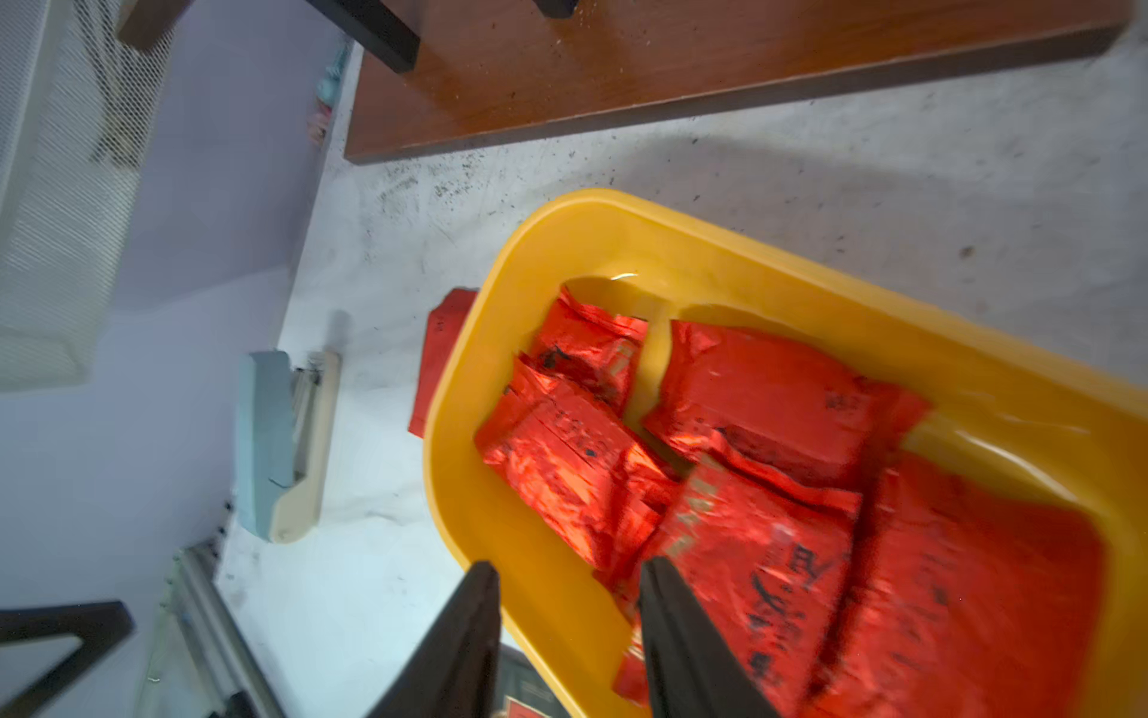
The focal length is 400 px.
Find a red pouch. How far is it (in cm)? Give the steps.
Position in the image: (799, 412)
Endpoints: (772, 465), (804, 345)
Size in pixels = √((804 - 772)² + (465 - 345)²) = 124 px
Physical size ≈ 4.6 cm
Distance = focal length × physical size / size in pixels = 400 × 4.6 / 124 = 14.8 cm
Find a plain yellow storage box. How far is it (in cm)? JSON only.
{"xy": [994, 437], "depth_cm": 13.8}
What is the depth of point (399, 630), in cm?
28.8
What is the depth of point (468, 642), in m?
0.07
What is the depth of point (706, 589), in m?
0.14
